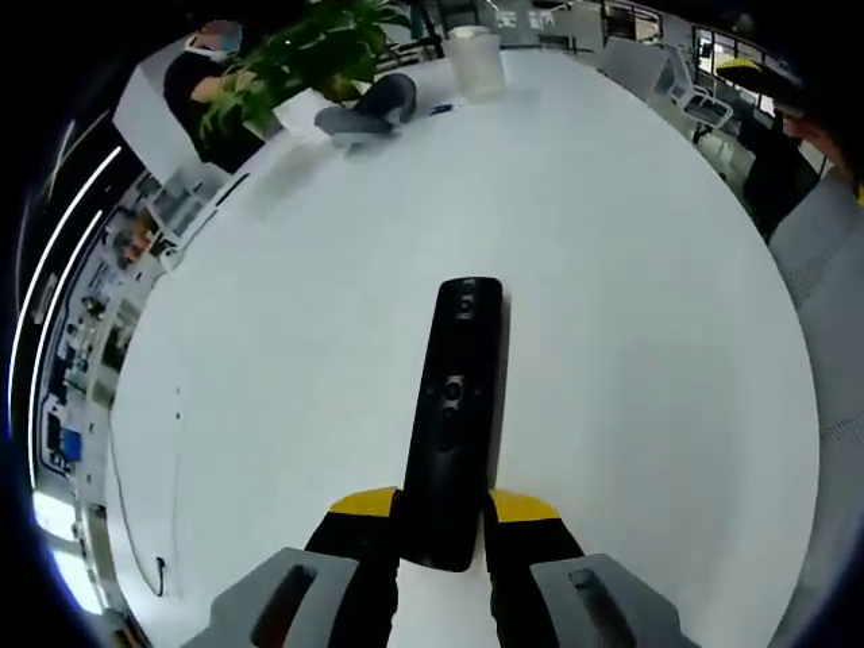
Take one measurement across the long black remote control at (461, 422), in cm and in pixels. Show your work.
Real size ≈ 3.4 cm
Endpoints: (416, 414), (491, 428)
Size in the image = √((491 - 416)² + (428 - 414)²) = 76 px
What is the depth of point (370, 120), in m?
0.273
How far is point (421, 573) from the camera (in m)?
0.111
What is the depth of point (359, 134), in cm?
29.0
